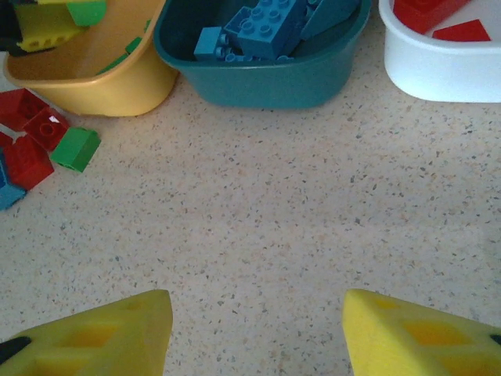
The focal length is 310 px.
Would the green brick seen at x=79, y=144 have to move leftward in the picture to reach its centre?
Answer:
no
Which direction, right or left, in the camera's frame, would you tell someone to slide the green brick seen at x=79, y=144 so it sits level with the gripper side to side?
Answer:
right
